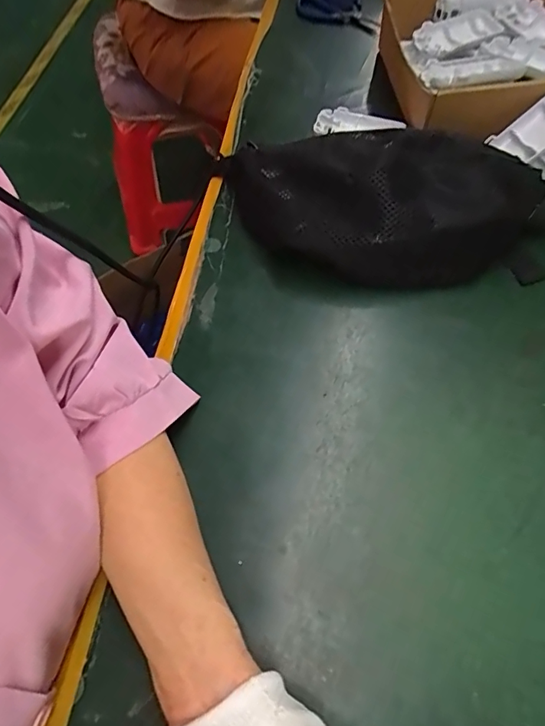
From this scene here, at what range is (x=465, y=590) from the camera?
0.31 metres

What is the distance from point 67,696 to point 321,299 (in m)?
0.34

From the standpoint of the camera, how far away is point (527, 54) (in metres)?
0.48

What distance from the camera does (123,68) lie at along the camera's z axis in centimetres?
91.4

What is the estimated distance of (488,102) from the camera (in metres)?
0.43

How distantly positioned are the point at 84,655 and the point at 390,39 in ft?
2.08

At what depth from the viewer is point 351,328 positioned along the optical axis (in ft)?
1.29

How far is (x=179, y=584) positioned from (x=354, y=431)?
16.6cm

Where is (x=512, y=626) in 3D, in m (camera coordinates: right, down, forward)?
(0.153, 0.168, 0.296)

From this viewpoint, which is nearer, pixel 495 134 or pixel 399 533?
pixel 399 533

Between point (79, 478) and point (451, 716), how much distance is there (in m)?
0.26

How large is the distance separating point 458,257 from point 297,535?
273 mm

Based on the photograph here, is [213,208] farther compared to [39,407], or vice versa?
[213,208]

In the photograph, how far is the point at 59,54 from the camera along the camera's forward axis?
1.88 meters

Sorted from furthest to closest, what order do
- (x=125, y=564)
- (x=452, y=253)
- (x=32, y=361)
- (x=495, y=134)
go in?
(x=495, y=134), (x=452, y=253), (x=125, y=564), (x=32, y=361)

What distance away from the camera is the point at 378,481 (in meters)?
0.34

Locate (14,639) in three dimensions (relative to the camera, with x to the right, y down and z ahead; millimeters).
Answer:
(-122, 131, 219)

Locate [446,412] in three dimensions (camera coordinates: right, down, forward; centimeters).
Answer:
(13.5, 3.8, 36.1)

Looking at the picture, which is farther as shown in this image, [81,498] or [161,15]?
[161,15]

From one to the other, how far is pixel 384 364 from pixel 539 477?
0.14m

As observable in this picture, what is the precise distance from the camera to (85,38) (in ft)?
5.98

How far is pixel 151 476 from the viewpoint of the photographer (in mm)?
299

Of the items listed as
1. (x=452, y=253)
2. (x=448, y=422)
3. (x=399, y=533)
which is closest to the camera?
(x=399, y=533)
